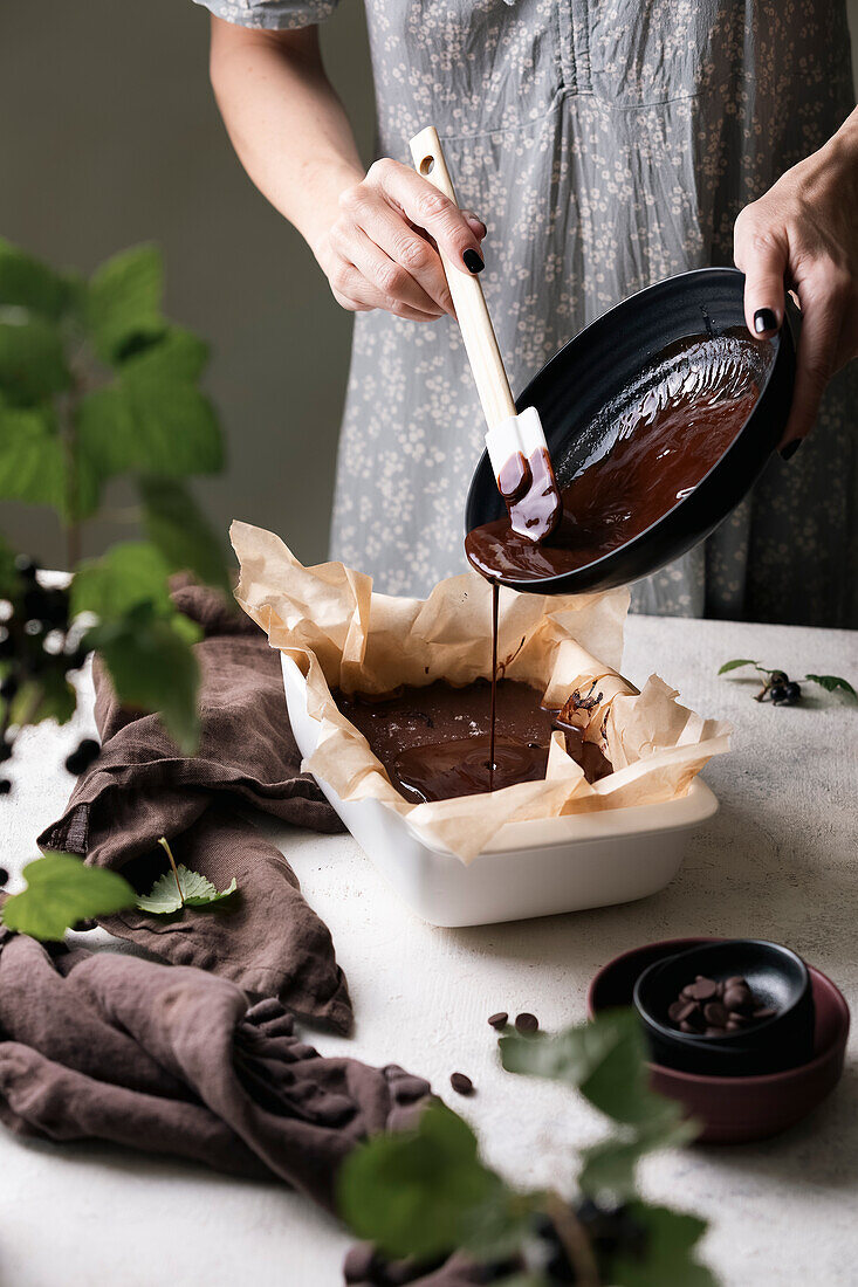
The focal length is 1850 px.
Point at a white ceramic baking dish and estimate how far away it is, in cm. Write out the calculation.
Position in the image: (516, 850)
Endpoints: (340, 814), (675, 873)
Span in the image = sqrt((675 - 340)^2 + (873 - 814)^2) = 340 px
True span: about 16.9 cm
Depth = focal length * true span / span in the image = 1850 * 16.9 / 340 = 92.0 cm
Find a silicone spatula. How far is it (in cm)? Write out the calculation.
Position in the image: (491, 384)
Endpoints: (421, 132), (541, 538)
Span in the image = sqrt((541 - 421)^2 + (538 - 132)^2) = 423 px
True span: about 23.1 cm
Depth = focal length * true span / span in the image = 1850 * 23.1 / 423 = 101.0 cm
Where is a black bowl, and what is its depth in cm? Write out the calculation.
Position in the image: (606, 382)
Endpoints: (533, 590), (741, 273)
Span in the image = sqrt((741 - 533)^2 + (590 - 273)^2) = 379 px
True span: about 20.9 cm
Depth = focal length * true span / span in the image = 1850 * 20.9 / 379 = 102.0 cm
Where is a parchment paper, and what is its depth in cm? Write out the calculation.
Position in the image: (462, 654)
Endpoints: (239, 600), (702, 766)
Span in the image = sqrt((702 - 239)^2 + (766 - 600)^2) = 492 px
True span: about 29.0 cm
Depth = focal length * true span / span in the image = 1850 * 29.0 / 492 = 109.0 cm
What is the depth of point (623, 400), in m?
1.05
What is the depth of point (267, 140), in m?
1.32
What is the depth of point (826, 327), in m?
0.98
